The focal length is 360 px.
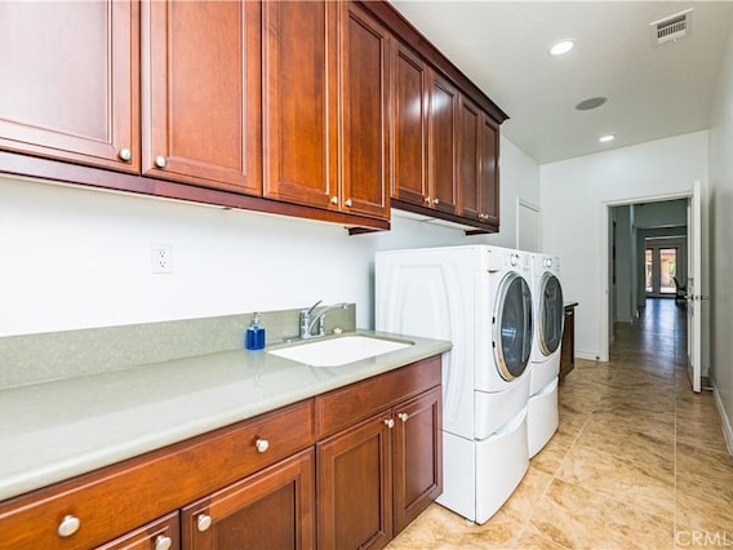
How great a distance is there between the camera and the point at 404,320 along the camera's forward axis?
1983 millimetres

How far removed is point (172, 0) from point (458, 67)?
6.74 feet

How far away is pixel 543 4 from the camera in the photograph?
1956mm

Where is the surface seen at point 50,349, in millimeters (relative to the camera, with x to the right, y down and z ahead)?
(-996, 234, 1130)

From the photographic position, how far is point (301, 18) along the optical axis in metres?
1.42

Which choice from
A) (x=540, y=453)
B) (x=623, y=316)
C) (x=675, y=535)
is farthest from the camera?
(x=623, y=316)

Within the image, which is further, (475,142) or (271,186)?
(475,142)

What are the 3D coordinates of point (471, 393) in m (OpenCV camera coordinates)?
(0.50, 0.57, 1.72)

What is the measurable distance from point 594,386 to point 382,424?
10.5ft

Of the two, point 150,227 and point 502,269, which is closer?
point 150,227

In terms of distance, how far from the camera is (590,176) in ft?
15.1

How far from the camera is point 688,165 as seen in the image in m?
3.92

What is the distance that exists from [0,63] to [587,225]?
528 centimetres

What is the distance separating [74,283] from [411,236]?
1994mm

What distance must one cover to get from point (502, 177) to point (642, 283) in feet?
34.0

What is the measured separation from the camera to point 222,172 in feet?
3.93

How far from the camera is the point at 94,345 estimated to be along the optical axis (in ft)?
3.97

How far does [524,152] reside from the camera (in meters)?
4.46

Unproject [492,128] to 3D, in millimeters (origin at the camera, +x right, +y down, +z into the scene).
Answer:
(1015, -1183, 2889)

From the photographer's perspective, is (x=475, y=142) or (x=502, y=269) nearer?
(x=502, y=269)

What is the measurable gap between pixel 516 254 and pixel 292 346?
1.31m

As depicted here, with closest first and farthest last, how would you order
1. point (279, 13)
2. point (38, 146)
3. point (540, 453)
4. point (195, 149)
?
point (38, 146)
point (195, 149)
point (279, 13)
point (540, 453)

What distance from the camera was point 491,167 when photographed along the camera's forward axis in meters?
2.86
